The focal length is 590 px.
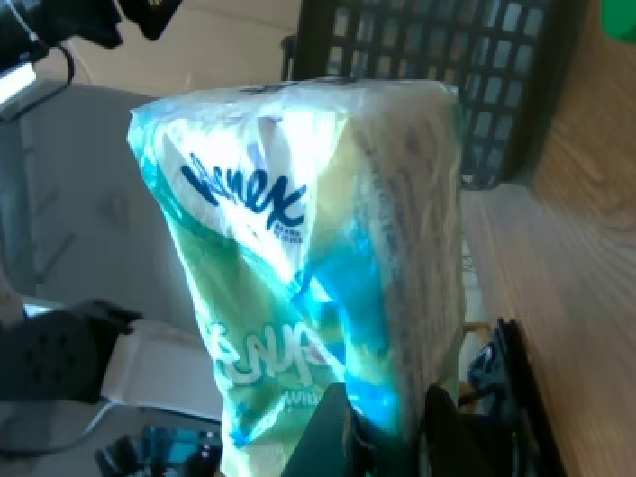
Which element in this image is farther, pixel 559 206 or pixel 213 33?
pixel 213 33

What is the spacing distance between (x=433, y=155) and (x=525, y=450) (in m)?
0.46

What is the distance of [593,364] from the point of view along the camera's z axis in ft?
1.40

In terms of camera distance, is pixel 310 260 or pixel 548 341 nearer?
pixel 310 260

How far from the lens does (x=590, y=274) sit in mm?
452

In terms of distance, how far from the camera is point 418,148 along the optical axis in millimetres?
80

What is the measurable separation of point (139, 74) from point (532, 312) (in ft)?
2.14

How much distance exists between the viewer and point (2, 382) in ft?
1.51

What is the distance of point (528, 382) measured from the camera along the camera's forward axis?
528mm

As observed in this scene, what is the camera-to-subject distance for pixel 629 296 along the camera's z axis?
0.39 metres

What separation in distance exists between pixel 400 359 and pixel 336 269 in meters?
0.02

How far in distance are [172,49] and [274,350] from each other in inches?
33.01

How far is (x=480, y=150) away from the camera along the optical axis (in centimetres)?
59.8

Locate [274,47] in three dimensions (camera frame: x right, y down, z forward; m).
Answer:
(-0.060, -0.277, 0.851)

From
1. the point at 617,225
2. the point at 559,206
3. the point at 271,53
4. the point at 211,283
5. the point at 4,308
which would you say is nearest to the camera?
the point at 211,283

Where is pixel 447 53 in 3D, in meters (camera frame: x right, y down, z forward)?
(0.126, -0.180, 0.546)

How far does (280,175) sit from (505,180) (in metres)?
0.58

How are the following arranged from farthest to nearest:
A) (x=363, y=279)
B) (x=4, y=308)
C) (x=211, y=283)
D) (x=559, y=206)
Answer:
(x=559, y=206), (x=4, y=308), (x=211, y=283), (x=363, y=279)

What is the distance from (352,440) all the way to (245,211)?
0.04 meters

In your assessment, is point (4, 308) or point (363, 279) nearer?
point (363, 279)

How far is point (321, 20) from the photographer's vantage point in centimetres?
52.5

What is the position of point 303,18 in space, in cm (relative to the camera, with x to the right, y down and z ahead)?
(-1.2, -19.9, 52.4)

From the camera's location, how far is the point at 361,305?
8.1cm
